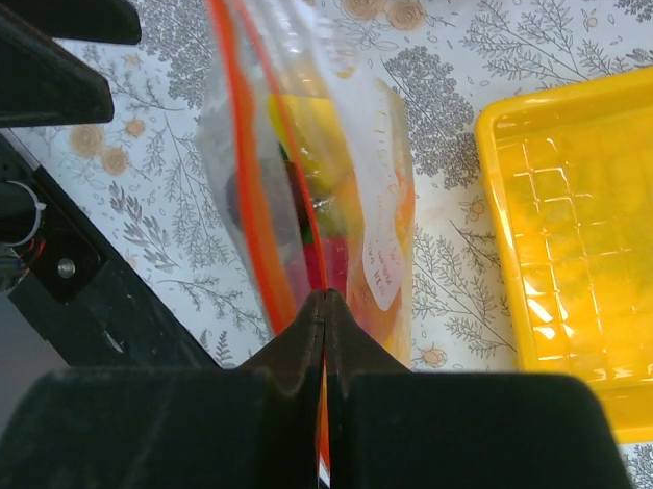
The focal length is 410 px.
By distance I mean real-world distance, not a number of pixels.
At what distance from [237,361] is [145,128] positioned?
9.64 inches

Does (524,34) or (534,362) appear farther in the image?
(524,34)

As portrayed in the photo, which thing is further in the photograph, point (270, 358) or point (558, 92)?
point (558, 92)

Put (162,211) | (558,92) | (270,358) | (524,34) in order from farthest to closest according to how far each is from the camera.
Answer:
(162,211), (524,34), (558,92), (270,358)

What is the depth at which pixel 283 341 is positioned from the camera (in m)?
0.10

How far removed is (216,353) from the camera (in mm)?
389

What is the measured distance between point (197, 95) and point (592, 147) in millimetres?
353

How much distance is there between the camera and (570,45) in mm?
335

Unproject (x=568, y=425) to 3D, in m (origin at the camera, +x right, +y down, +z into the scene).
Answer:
(0.019, 0.014, 0.031)

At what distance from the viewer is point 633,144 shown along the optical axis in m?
0.32

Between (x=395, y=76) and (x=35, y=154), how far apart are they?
0.37m

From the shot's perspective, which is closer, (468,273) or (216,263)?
(468,273)

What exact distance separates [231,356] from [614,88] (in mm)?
372

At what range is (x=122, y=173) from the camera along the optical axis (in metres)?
0.41

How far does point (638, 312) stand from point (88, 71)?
393 mm

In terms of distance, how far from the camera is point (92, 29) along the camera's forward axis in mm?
150

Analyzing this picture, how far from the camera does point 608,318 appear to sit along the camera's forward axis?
0.33 meters

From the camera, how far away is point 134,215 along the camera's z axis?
405mm

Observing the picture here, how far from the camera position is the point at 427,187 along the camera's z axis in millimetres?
355

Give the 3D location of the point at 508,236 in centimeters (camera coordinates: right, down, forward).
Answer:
(12.8, -0.5, 28.5)

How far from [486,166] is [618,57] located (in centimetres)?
16.3

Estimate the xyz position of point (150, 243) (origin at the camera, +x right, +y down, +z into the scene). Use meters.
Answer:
(-0.173, 0.000, 0.402)

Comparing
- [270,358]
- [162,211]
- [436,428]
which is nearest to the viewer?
[436,428]
